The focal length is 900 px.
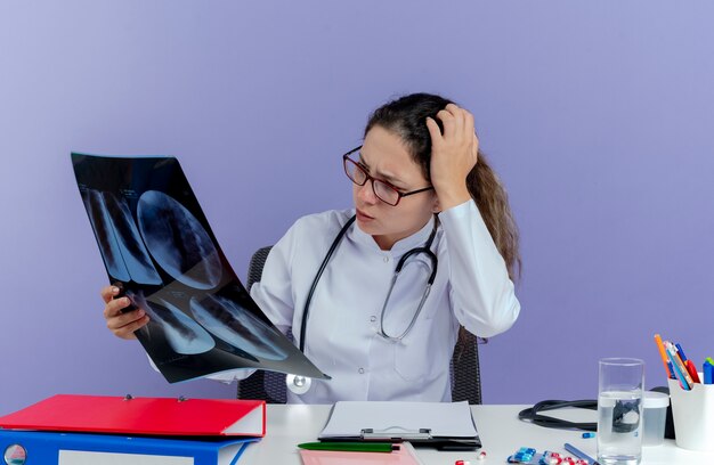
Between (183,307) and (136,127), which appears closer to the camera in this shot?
(183,307)

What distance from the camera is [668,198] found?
7.85ft

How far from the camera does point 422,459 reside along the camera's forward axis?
1252mm

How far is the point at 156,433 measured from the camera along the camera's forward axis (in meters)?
1.21

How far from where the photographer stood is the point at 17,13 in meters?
2.31

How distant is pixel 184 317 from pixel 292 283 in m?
0.53

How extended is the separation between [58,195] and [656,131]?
1577 mm

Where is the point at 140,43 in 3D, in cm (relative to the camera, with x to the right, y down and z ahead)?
(-56, -49, 232)

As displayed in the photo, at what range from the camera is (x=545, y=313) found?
2408mm

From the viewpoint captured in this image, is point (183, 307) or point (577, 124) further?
point (577, 124)

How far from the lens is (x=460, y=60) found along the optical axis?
2.36 metres

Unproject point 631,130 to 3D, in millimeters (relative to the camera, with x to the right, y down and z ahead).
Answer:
(724, -269, 2377)

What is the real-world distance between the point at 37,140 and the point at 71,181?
0.45 feet

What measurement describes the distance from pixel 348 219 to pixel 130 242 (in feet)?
2.28

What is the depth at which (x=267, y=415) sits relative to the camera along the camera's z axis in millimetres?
1494

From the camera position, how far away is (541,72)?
2.37 meters

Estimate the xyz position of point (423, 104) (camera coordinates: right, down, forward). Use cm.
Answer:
(13, -25, 175)

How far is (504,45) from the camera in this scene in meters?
2.36

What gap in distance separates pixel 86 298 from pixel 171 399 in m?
1.04

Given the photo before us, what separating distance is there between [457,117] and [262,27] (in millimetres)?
826
